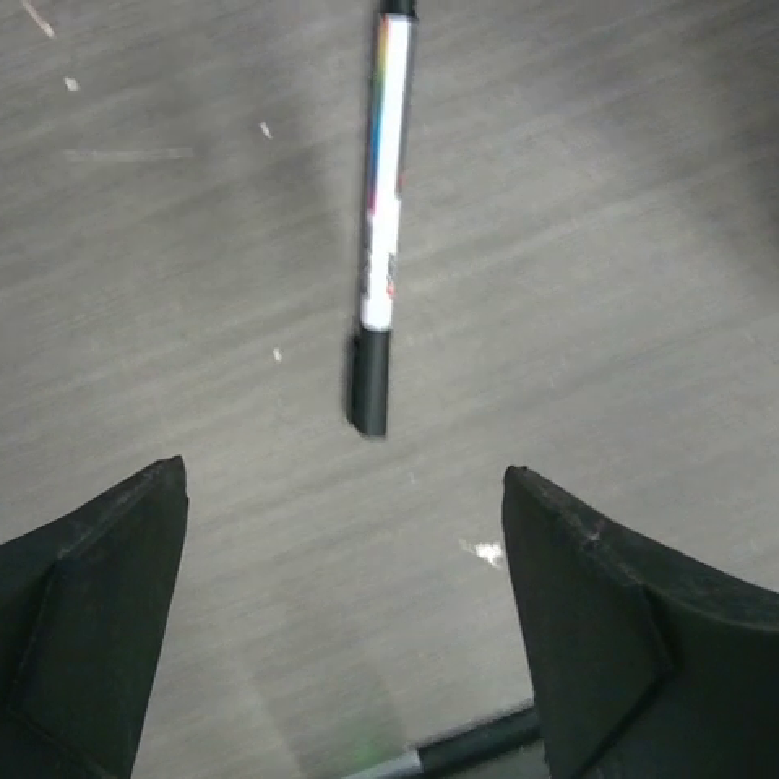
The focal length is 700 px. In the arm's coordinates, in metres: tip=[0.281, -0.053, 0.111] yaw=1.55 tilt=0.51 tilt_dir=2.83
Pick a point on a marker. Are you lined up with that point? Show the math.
Marker: pixel (390, 90)
Where the gripper would land: (298, 336)
Error right in the image ~ 0.028 m
Error up in the image ~ 0.078 m
Image right, in the arm's axes = (cos(yaw), sin(yaw)) = (cos(1.55), sin(1.55)) = (0.021, 1.000)
Image up, in the arm's axes = (-sin(yaw), cos(yaw)) = (-1.000, 0.021)
Move = error right * image right + error up * image up = 0.028 * (0.021, 1.000) + 0.078 * (-1.000, 0.021) = (-0.077, 0.030) m
Target = tip + move = (0.281, -0.053) + (-0.077, 0.030) = (0.204, -0.023) m
Length of the move = sqrt((-0.077)**2 + 0.030**2) = 0.083 m
Lined up (within 0.02 m)? 0.083 >= 0.02, so no
